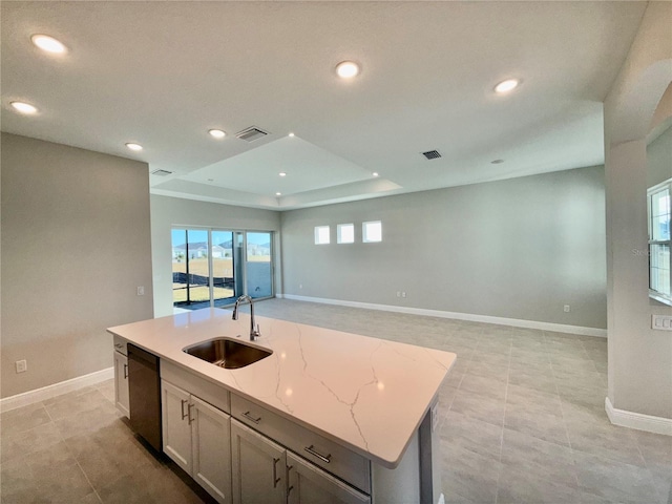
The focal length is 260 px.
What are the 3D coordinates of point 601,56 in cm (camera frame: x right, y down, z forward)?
(171, -126, 169)

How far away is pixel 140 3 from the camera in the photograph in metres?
1.26

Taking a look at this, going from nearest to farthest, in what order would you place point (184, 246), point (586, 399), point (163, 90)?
1. point (163, 90)
2. point (586, 399)
3. point (184, 246)

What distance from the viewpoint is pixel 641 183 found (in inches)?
81.4

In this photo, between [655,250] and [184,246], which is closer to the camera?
[655,250]

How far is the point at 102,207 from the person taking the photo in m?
3.17

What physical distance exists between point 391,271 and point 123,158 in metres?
5.23

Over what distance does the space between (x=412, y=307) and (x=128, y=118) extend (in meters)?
5.66

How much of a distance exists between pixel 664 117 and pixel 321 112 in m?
2.76

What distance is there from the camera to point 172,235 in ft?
19.4

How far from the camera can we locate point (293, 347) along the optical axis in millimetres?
1770

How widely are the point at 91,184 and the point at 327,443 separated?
383 centimetres

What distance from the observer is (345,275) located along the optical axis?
22.9 feet

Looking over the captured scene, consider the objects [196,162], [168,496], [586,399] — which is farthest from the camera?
[196,162]

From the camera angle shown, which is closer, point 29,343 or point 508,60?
point 508,60

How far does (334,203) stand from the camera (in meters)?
7.05

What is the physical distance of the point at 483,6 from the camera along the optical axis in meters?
1.32

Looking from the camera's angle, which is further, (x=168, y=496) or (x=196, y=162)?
(x=196, y=162)

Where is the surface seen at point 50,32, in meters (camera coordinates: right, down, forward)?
(-1.52, -1.17, 1.40)

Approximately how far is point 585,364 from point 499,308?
1.80 meters

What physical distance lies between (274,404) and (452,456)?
1.61 m

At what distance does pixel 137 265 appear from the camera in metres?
3.48

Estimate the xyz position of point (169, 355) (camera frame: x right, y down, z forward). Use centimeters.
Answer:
(-105, 66, 167)
